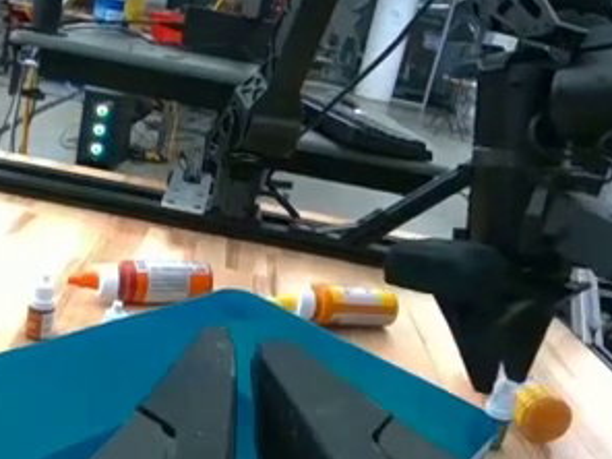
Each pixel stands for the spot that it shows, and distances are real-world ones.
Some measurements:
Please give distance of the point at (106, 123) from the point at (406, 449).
122.4 inches
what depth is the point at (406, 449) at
2.8 inches
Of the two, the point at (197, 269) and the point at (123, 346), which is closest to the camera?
the point at (123, 346)
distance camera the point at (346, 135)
74.0 inches
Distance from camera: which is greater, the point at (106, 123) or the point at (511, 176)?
the point at (106, 123)
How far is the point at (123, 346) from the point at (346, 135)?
60.9 inches
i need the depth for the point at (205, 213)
33.9 inches
